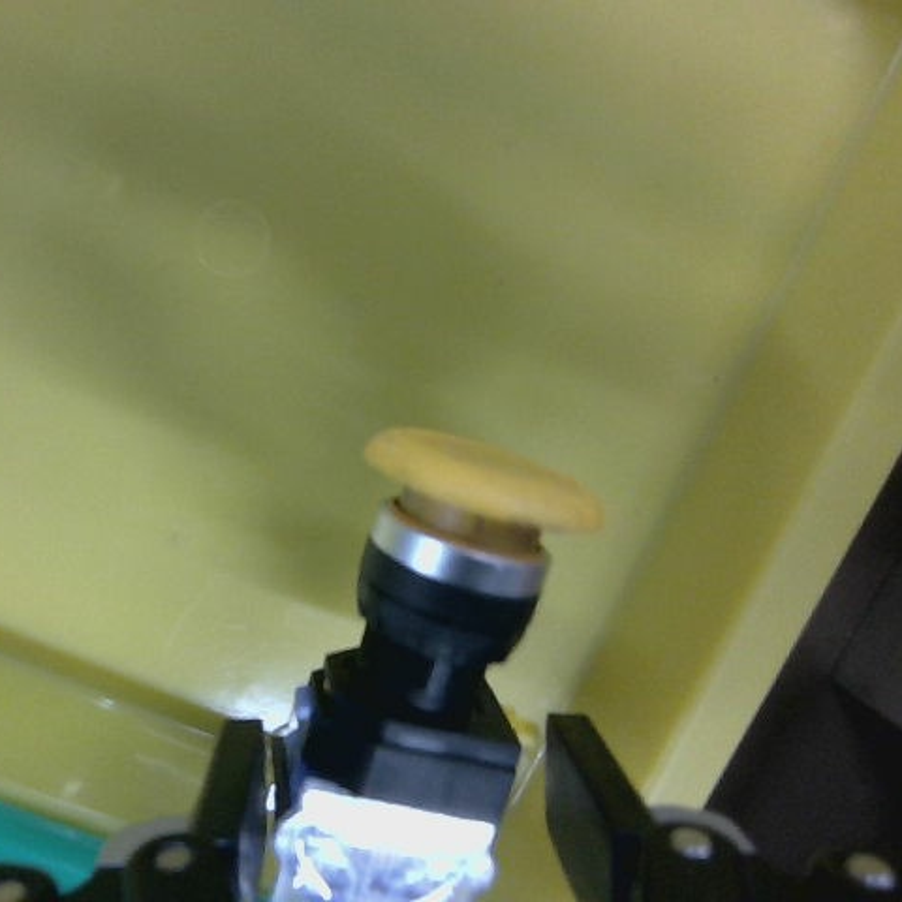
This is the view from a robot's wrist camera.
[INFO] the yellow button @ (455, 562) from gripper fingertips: 45mm
